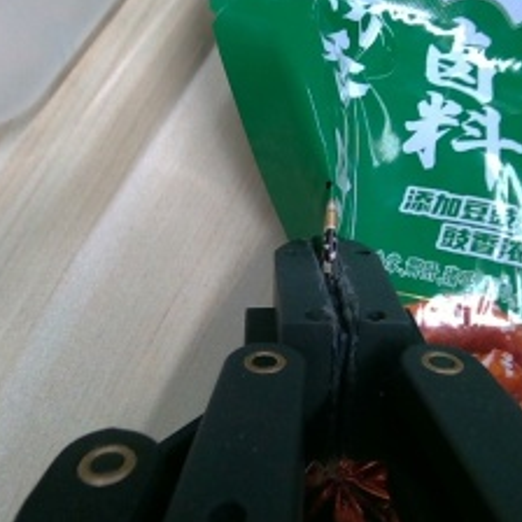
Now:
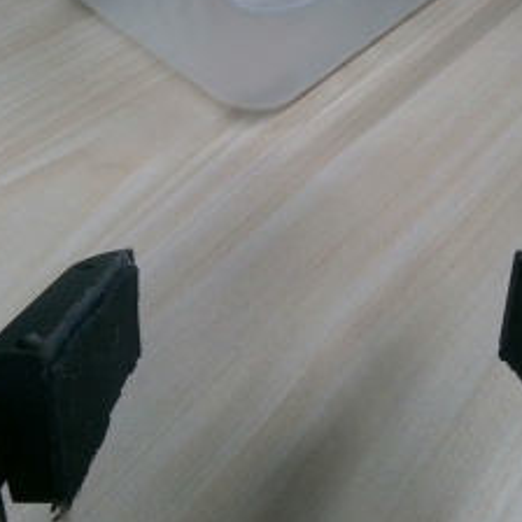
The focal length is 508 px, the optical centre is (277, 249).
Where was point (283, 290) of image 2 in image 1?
[104, 403]
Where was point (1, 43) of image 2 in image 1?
out of view
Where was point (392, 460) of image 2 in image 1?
out of view
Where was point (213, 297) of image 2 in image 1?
[2, 453]
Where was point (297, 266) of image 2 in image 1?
[116, 359]
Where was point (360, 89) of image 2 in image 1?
[143, 50]
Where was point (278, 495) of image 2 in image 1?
out of view
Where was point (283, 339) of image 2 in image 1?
hidden
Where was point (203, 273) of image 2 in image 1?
out of view
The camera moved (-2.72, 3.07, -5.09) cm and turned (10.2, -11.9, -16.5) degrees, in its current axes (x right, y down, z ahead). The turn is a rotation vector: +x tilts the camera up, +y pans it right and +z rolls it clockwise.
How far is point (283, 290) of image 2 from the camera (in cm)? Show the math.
Same point in image 1: (104, 403)
Lens distortion: small
Without the rotation = (104, 403) rotated by (-10.2, 11.9, 16.5) degrees = (158, 453)
Shift in y = 453 - 290 = 163 px
Pixels from centre = 453 - 249 = 204 px
Depth = (focal length * move down - pixels from centre * move ahead) / shift = (508 * 3.07 - 204 * (-5.09)) / 163 = (1559.56 - (-1038.36)) / 163 = 2597.92 / 163 = 15.9 cm
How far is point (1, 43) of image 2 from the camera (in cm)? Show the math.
Same point in image 1: out of view, so can't triangulate
Estimated depth ~ 21.0 cm
